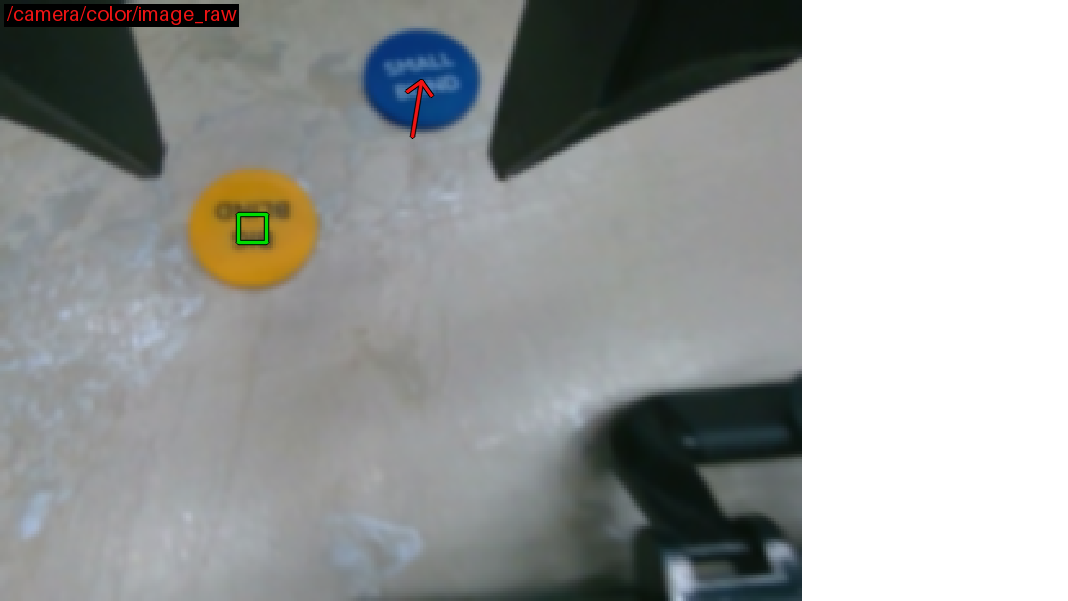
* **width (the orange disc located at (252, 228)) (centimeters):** 4.9
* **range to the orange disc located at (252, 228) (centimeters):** 21.9
